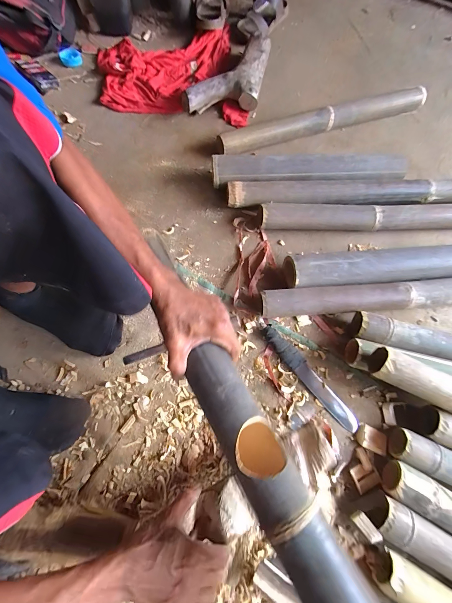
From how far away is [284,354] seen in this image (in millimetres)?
549

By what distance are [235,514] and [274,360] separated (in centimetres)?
26.4

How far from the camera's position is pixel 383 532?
426 mm

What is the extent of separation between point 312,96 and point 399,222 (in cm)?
48.1

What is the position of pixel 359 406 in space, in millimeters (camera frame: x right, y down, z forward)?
(263, 206, 534)

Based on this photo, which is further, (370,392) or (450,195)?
(450,195)

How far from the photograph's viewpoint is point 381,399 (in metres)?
0.541

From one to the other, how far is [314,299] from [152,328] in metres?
0.342

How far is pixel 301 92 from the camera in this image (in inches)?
31.10

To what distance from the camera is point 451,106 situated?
2.551ft

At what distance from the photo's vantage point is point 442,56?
790 mm

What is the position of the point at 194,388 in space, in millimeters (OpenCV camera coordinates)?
(-44, 121, 378)

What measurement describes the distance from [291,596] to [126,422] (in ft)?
1.225

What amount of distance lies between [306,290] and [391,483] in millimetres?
366

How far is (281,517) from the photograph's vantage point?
0.943 feet

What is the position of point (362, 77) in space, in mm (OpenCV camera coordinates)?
(404, -664, 802)

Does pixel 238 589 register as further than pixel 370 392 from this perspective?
No

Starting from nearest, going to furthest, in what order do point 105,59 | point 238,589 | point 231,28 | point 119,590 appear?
1. point 119,590
2. point 238,589
3. point 105,59
4. point 231,28

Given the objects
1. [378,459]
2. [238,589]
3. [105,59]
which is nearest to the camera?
[238,589]

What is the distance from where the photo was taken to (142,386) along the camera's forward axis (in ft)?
1.719

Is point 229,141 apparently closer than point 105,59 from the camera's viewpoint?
Yes

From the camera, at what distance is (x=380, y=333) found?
53.1 centimetres

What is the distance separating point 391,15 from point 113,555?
1.442 metres
